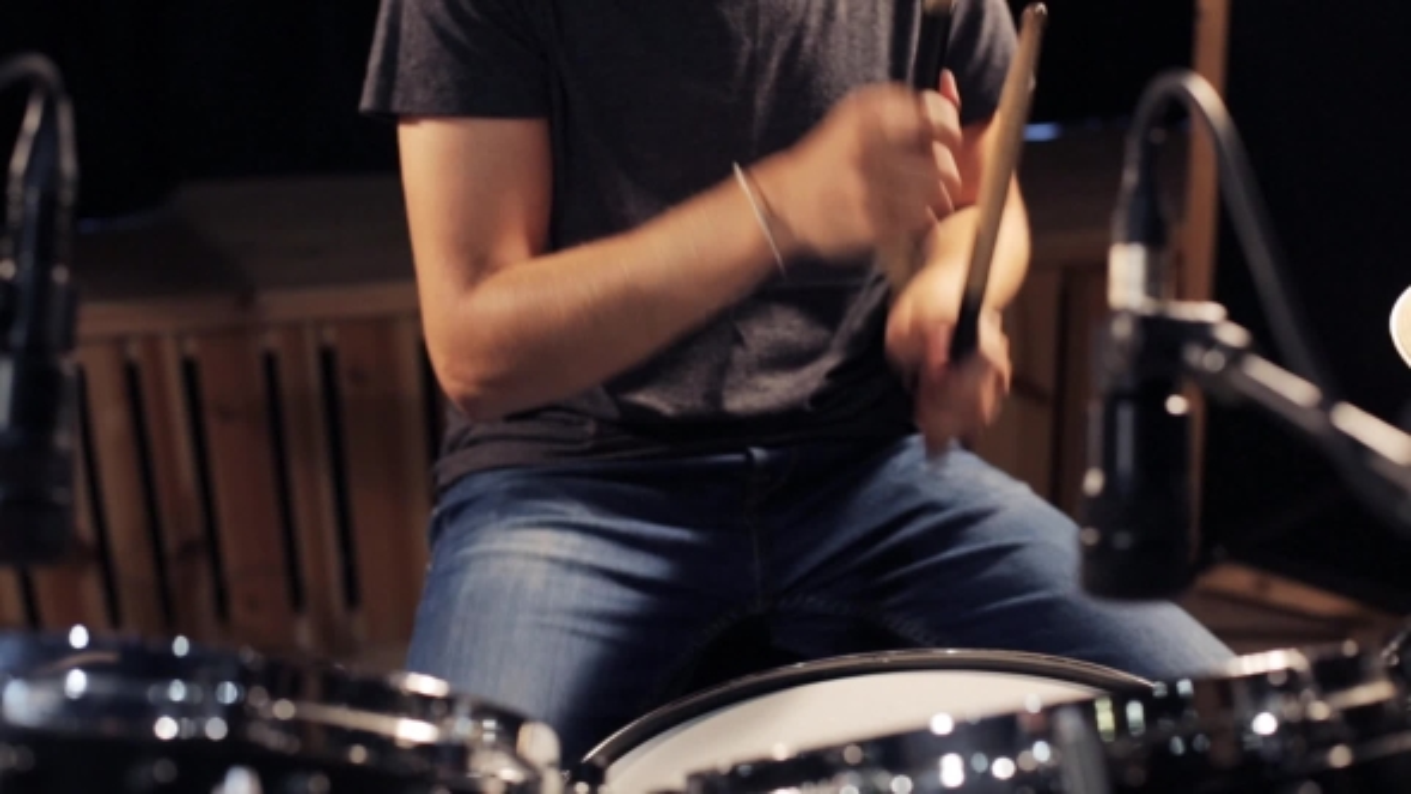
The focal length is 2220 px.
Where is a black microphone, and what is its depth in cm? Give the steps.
Location: (1137, 412)
Opposite edges: (1137, 130), (1137, 599)
Apparent span = 599 − 130 = 469 px
True span ≈ 20.3 cm
Depth = focal length × true span / apparent span = 2220 × 20.3 / 469 = 96.1 cm
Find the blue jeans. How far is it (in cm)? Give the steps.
Location: (761, 560)
Opposite edges: (431, 582), (1199, 625)
Apparent span = √((1199 − 431)² + (625 − 582)²) = 769 px
True span ≈ 48.3 cm
Depth = focal length × true span / apparent span = 2220 × 48.3 / 769 = 139.4 cm
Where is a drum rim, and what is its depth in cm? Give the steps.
Location: (857, 668)
Opposite edges: (579, 764), (1149, 682)
Apparent span = √((1149 − 579)² + (764 − 682)²) = 576 px
True span ≈ 31.3 cm
Depth = focal length × true span / apparent span = 2220 × 31.3 / 576 = 120.6 cm
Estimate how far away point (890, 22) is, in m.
1.53
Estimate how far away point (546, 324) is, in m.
1.33
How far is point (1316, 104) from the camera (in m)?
1.96
